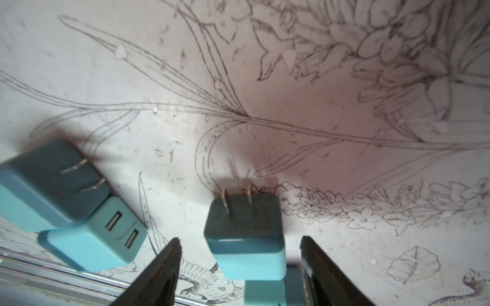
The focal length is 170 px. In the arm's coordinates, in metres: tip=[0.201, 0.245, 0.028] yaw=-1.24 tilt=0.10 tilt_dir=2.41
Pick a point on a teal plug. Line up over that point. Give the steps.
Teal plug: pixel (99, 244)
Going straight down, the gripper lands at: (242, 248)
Error right in the picture ≈ -0.085 m
Error up in the picture ≈ -0.004 m
Picture right, in the arm's axes = (cos(yaw), sin(yaw)) = (cos(-1.24), sin(-1.24)) = (0.325, -0.946)
Picture up, in the arm's axes = (-sin(yaw), cos(yaw)) = (0.946, 0.325)
Move = error right · picture right + error up · picture up = -0.085 · (0.325, -0.946) + (-0.004) · (0.946, 0.325) = (-0.031, 0.079) m
Target = tip + move = (0.201, 0.245) + (-0.031, 0.079) = (0.170, 0.324) m
Length of the move = √((-0.031)² + 0.079²) = 0.085 m
Lined up before the move (within 0.02 m)? 0.085 ≥ 0.02, so no
